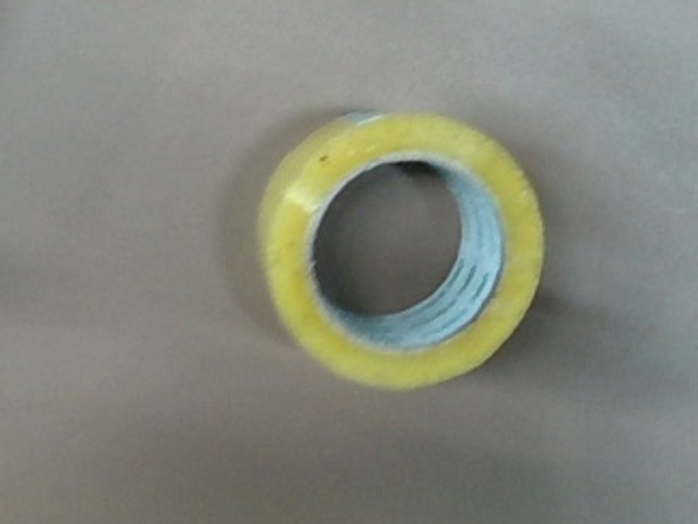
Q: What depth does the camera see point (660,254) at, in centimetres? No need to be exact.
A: 41 cm
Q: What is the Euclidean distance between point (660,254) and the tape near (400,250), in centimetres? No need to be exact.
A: 12 cm
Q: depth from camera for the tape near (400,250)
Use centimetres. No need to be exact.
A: 38 cm
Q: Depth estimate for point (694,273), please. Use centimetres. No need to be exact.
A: 41 cm
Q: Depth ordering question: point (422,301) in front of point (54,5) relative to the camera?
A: no
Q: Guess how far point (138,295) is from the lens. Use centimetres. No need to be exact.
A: 36 cm
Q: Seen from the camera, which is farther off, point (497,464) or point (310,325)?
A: point (497,464)
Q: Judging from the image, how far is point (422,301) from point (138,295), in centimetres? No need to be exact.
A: 13 cm
